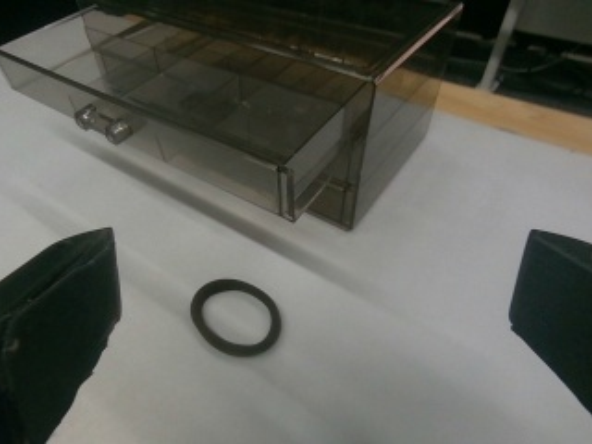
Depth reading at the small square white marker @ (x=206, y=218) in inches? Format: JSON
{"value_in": null}

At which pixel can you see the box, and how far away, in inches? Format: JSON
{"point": [271, 87], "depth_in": 8.9}

